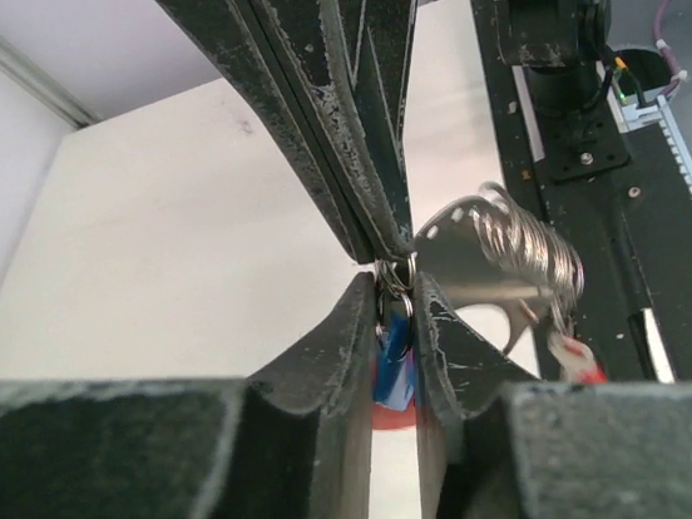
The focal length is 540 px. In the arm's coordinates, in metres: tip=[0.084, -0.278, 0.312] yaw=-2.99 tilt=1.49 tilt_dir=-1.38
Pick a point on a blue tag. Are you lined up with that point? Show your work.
Blue tag: pixel (391, 365)
Spot straight below the gripper: (394, 284)
Gap right in the image: about 0.002 m
Gap up in the image: about -0.026 m
Image right, in the arm's axes = (cos(yaw), sin(yaw)) = (cos(-2.99), sin(-2.99)) = (-0.989, -0.151)
Image up, in the arm's axes = (-sin(yaw), cos(yaw)) = (0.151, -0.989)
Move = gap right * image right + gap up * image up = 0.002 * (-0.989, -0.151) + (-0.026) * (0.151, -0.989) = (-0.006, 0.025) m
New position = tip + move = (0.084, -0.278) + (-0.006, 0.025) = (0.078, -0.253) m
Length of the move = sqrt((-0.006)^2 + 0.025^2) = 0.026 m
Lined up (within 0.02 m)? 0.026 >= 0.02, so no
